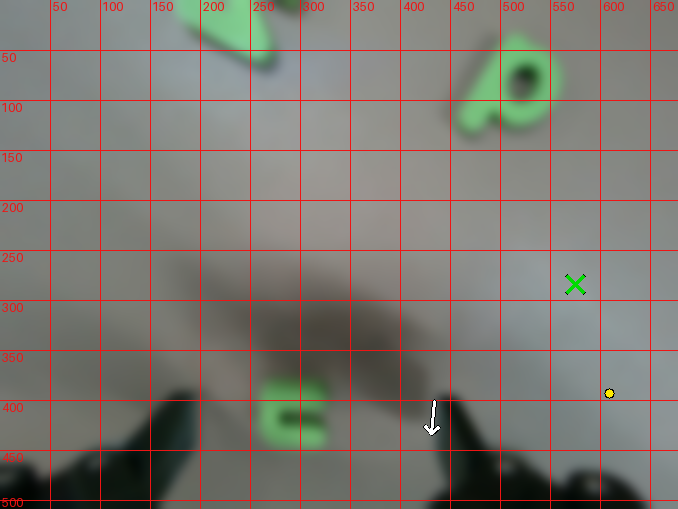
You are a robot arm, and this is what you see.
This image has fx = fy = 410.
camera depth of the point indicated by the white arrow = 6 inches
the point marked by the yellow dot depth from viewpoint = 6 inches
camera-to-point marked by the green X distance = 6 inches
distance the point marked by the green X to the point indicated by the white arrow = 3 inches
